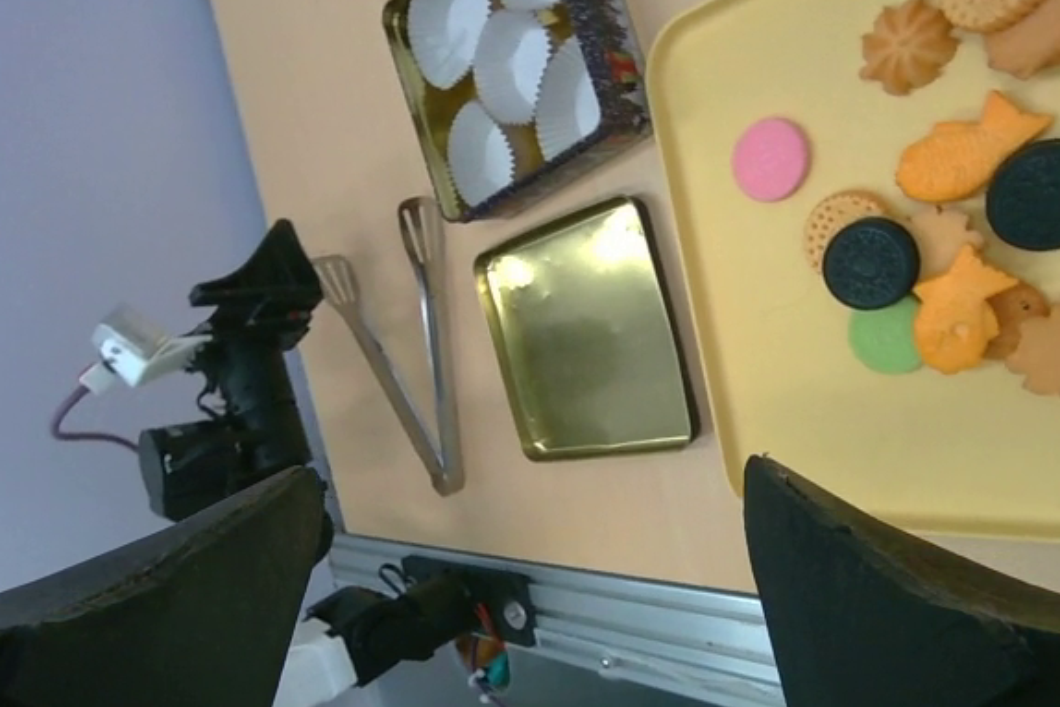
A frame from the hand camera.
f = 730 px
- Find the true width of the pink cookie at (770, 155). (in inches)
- Around 1.7 inches, I'd say.
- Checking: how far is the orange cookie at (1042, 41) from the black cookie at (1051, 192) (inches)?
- Close to 2.4 inches.
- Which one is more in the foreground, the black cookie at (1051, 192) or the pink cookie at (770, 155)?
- That's the black cookie.
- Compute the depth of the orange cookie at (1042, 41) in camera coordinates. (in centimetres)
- About 29.7 centimetres from the camera.
